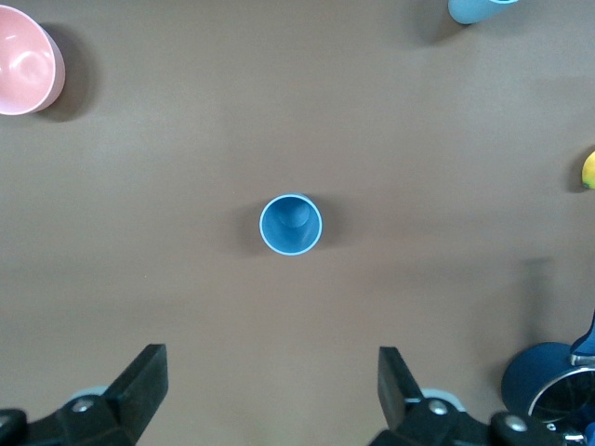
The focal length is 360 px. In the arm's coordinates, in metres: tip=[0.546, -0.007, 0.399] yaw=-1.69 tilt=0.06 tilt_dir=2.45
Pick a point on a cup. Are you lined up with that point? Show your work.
Cup: at (290, 218)
Spot straight below the gripper: (298, 220)
Error right in the image ~ -0.012 m
Error up in the image ~ 0.004 m
Image right, in the arm's axes = (cos(yaw), sin(yaw)) = (cos(-1.69), sin(-1.69)) = (-0.119, -0.993)
Image up, in the arm's axes = (-sin(yaw), cos(yaw)) = (0.993, -0.119)
Move = error right * image right + error up * image up = -0.012 * (-0.119, -0.993) + 0.004 * (0.993, -0.119) = (0.005, 0.011) m
Goal = tip + move = (0.546, -0.007) + (0.005, 0.011) = (0.551, 0.004) m
Length of the move = sqrt(0.005**2 + 0.011**2) = 0.012 m
Lined up (within 0.02 m)? 0.012 < 0.02, so yes
